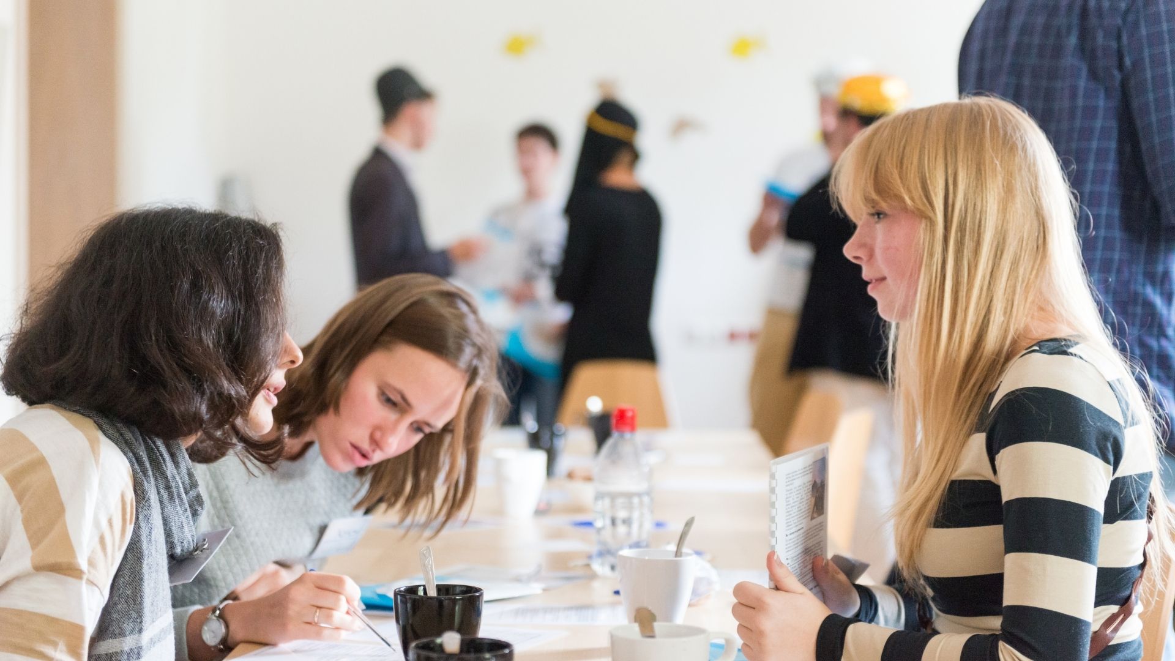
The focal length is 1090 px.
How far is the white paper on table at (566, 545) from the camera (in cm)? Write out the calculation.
Edges: (540, 545), (591, 545)
Physical size ≈ 7.4 cm
Apparent size = 591 − 540 = 51 px
Depth = focal length × physical size / apparent size = 1090 × 7.4 / 51 = 158.2 cm
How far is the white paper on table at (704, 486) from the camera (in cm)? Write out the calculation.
Edges: (655, 486), (768, 486)
Physical size ≈ 21.9 cm
Apparent size = 768 − 655 = 113 px
Depth = focal length × physical size / apparent size = 1090 × 21.9 / 113 = 211.2 cm
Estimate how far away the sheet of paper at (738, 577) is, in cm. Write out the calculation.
Edges: (719, 579), (768, 579)
Physical size ≈ 6.0 cm
Apparent size = 768 − 719 = 49 px
Depth = focal length × physical size / apparent size = 1090 × 6.0 / 49 = 133.5 cm
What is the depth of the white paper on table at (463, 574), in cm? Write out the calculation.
Edges: (380, 584), (540, 593)
Physical size ≈ 19.4 cm
Apparent size = √((540 − 380)² + (593 − 584)²) = 160 px
Depth = focal length × physical size / apparent size = 1090 × 19.4 / 160 = 132.2 cm
